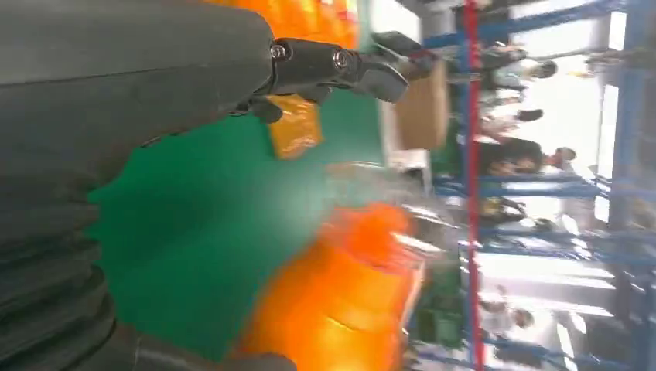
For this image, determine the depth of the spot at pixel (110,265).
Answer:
About 0.261 m
